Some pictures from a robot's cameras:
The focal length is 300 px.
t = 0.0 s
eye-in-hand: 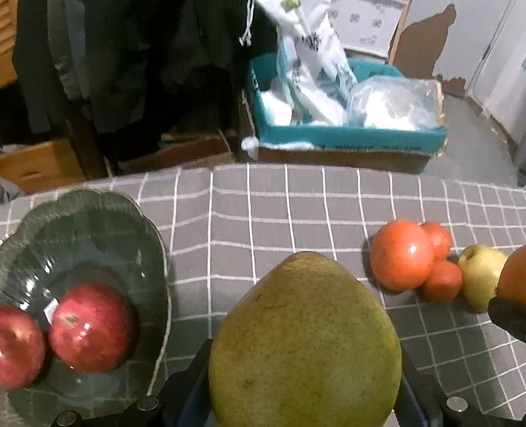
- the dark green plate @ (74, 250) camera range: 27 cm
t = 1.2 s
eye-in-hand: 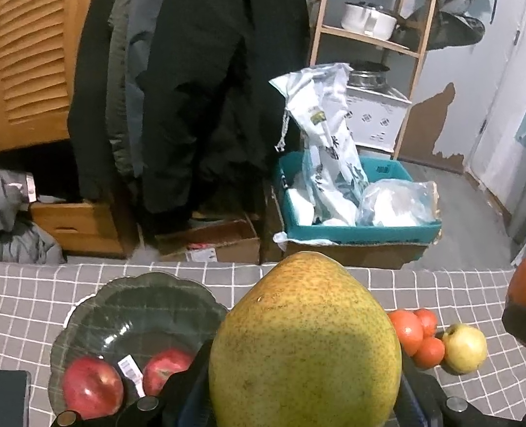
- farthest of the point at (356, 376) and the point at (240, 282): the point at (240, 282)
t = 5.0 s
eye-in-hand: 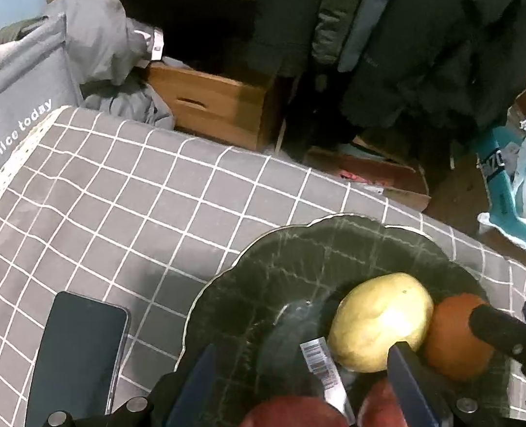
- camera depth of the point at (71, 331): 19 cm
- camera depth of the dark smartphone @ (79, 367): 17 cm
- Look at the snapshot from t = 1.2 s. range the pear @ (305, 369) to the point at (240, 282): 34 cm
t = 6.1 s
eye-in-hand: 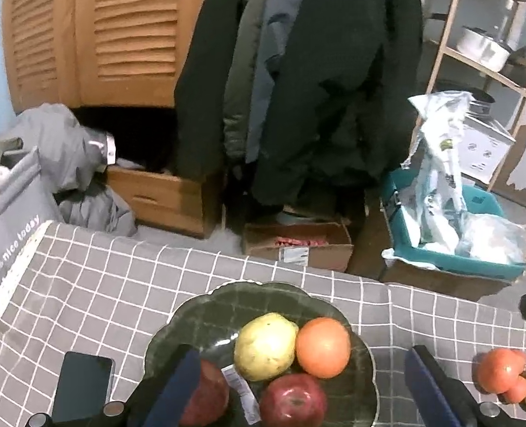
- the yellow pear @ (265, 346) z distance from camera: 27 cm
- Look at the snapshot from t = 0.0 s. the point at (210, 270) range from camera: 25 cm
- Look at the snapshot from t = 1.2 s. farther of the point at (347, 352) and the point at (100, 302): the point at (100, 302)
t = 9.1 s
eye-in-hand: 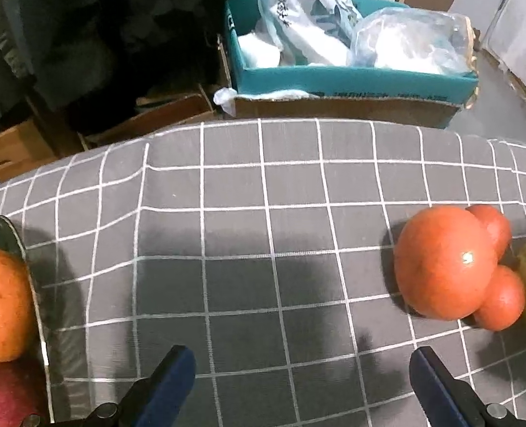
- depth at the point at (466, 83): 34 cm
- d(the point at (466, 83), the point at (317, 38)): 22 cm
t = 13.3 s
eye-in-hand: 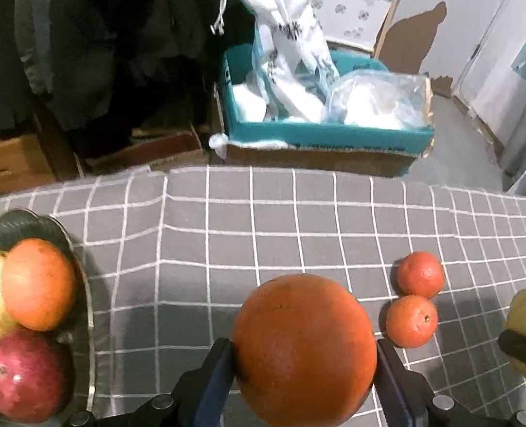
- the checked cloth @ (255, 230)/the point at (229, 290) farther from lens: the checked cloth @ (255, 230)
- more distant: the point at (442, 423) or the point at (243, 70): the point at (243, 70)
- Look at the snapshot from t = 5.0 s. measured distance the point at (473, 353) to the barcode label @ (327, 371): 11 cm
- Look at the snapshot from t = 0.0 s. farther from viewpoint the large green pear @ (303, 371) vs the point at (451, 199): the point at (451, 199)
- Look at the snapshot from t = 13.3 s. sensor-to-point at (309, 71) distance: 44 cm
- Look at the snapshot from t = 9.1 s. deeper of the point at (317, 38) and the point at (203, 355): the point at (317, 38)
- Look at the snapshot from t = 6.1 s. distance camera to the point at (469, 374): 30 cm
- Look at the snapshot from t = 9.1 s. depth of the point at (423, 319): 16 cm
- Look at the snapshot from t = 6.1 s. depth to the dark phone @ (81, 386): 26 cm
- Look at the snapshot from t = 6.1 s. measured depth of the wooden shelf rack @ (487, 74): 55 cm
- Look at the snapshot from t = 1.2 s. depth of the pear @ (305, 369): 7 cm
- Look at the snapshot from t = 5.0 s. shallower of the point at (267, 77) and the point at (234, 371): the point at (234, 371)
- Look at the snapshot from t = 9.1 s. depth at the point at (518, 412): 12 cm
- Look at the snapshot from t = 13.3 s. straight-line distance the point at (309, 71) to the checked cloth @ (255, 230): 31 cm
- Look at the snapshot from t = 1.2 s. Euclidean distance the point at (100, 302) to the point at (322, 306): 37 cm
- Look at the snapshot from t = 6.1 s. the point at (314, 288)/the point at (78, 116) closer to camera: the point at (314, 288)
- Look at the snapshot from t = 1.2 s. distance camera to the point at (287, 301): 8 cm
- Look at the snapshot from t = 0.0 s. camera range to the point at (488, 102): 135 cm
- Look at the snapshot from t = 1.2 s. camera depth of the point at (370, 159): 77 cm
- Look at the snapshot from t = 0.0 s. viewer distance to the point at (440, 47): 129 cm
